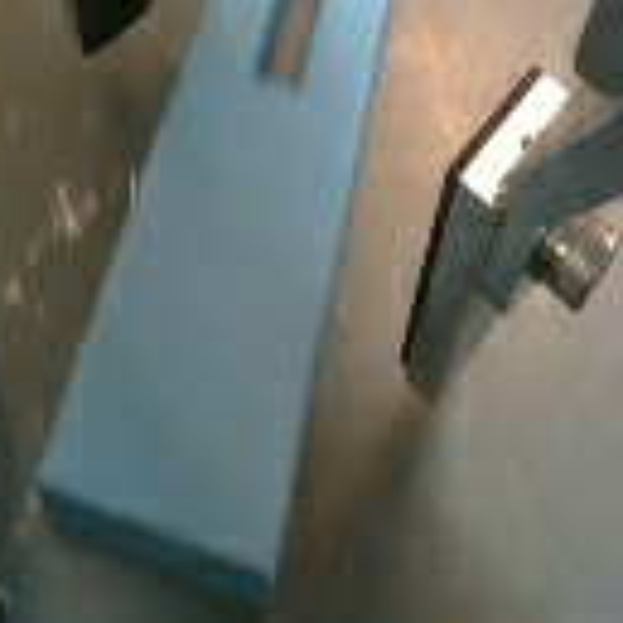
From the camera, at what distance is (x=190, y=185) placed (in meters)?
0.14

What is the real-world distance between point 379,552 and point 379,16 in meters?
0.09

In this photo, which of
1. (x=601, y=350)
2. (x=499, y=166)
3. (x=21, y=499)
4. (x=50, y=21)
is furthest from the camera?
(x=50, y=21)

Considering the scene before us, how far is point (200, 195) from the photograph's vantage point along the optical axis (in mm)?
142

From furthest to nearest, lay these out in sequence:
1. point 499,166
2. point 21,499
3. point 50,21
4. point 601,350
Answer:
point 50,21 > point 601,350 > point 21,499 > point 499,166

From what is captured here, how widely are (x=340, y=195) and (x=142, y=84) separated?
57mm

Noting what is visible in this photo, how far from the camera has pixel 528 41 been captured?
19.3cm

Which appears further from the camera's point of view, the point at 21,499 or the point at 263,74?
the point at 263,74

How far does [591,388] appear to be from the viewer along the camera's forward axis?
5.99 inches

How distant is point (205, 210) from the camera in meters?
0.14

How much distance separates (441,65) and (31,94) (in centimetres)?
9.8

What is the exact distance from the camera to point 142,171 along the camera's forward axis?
0.16 m

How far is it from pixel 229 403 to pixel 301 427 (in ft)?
0.04

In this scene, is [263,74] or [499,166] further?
[263,74]

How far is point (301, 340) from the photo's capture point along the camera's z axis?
13.2cm

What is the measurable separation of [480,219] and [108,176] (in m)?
0.09

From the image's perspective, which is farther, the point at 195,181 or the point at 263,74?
the point at 263,74

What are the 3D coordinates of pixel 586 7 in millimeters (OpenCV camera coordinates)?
(69, -58, 200)

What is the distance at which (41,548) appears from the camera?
125 millimetres

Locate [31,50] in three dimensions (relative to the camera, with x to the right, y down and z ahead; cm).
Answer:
(-6.7, -4.7, 17.3)

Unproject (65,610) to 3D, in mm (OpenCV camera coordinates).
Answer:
(-41, 37, 122)

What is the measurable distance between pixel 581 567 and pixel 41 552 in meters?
0.09

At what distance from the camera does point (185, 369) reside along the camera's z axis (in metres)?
0.13
